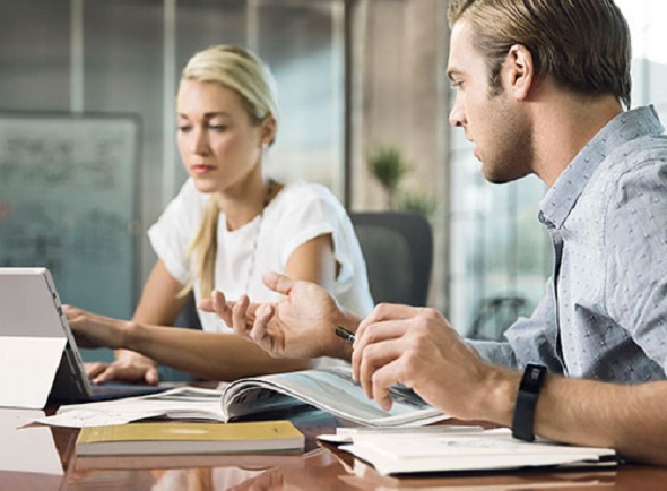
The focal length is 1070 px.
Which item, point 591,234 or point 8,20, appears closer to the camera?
point 591,234

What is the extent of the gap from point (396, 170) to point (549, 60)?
654 cm

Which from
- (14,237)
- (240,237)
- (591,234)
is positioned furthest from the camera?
(14,237)

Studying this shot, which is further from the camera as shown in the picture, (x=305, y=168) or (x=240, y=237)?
(x=305, y=168)

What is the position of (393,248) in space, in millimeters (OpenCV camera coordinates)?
(143, 7, 2545)

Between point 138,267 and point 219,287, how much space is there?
17.9 ft

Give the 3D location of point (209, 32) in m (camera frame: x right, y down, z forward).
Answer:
(-0.94, -1.61, 8.09)

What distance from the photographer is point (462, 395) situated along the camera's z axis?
3.37 feet

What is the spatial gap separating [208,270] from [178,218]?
20 cm

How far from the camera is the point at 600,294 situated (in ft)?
3.78

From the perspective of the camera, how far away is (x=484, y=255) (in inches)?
289

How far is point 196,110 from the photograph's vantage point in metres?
2.40

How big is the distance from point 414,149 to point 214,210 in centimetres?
573

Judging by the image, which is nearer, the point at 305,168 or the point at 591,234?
the point at 591,234

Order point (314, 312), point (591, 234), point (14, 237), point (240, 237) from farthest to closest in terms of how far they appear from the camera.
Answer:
point (14, 237) → point (240, 237) → point (314, 312) → point (591, 234)

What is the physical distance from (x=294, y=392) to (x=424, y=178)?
6861 mm

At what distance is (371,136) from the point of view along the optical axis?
8.36 meters

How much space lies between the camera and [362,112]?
8408 mm

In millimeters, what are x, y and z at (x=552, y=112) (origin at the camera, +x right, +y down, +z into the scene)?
(285, -173, 1400)

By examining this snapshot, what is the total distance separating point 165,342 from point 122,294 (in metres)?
6.04

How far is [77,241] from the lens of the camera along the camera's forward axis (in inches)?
302

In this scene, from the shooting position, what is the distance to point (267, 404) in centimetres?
133

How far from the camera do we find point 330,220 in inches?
88.5
